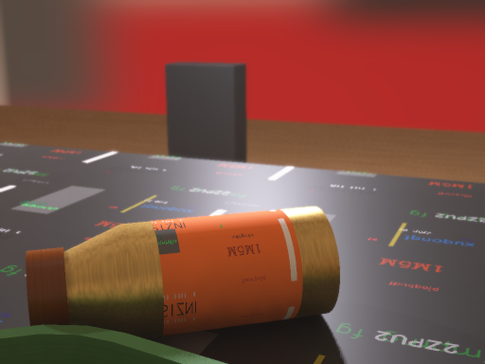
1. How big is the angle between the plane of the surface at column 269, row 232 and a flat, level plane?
34 degrees
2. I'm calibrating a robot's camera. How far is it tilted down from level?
14 degrees
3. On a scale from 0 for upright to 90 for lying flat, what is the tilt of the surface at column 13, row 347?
0 degrees
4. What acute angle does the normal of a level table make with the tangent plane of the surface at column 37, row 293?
20 degrees
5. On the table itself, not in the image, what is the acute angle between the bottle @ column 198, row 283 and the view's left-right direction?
16 degrees
